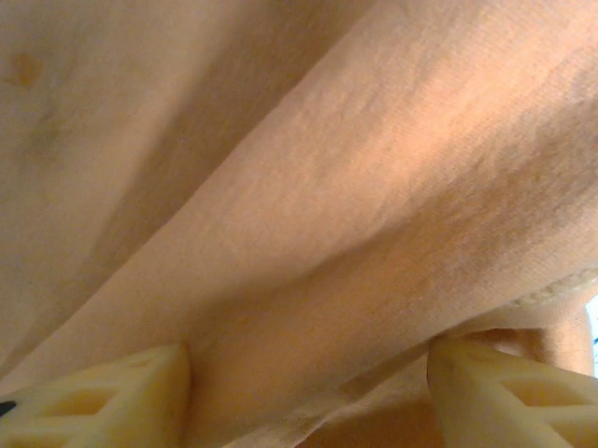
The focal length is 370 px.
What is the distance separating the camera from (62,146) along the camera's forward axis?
4.59 inches

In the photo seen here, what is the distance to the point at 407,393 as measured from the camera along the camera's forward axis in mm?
107

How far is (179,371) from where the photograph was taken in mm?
89

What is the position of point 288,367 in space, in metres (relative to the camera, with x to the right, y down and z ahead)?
(-0.003, 0.034, 0.087)

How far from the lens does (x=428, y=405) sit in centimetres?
10.5

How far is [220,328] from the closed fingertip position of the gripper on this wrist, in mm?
25

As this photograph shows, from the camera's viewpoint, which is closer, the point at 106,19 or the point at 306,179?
the point at 306,179

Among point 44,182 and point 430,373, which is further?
point 44,182

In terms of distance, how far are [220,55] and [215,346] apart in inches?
3.35

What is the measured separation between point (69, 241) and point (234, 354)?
70mm

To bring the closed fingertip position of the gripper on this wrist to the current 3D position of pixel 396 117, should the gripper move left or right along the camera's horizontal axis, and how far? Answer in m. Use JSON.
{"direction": "right", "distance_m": 0.020}

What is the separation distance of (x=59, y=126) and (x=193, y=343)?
0.082 metres

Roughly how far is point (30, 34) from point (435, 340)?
14.9 cm

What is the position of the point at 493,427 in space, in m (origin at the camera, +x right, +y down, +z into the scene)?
(0.034, 0.036, 0.064)

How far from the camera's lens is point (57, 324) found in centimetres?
12.1

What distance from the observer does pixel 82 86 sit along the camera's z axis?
0.115m

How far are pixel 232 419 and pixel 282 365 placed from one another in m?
0.019

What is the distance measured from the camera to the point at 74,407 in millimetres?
71

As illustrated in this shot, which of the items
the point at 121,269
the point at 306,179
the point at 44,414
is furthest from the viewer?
the point at 121,269

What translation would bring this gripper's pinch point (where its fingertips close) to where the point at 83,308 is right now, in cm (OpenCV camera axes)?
(-7.1, -0.8, 2.0)

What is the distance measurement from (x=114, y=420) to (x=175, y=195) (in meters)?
0.071

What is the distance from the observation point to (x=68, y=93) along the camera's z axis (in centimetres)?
11.5

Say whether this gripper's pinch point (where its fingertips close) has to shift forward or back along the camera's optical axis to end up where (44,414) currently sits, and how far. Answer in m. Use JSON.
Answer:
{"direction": "back", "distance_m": 0.031}

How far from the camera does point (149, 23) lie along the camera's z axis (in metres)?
0.113

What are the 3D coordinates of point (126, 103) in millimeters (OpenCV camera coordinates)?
(-56, -39, 115)

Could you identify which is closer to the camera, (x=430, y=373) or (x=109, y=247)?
(x=430, y=373)

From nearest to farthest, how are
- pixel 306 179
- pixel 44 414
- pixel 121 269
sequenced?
pixel 44 414
pixel 306 179
pixel 121 269
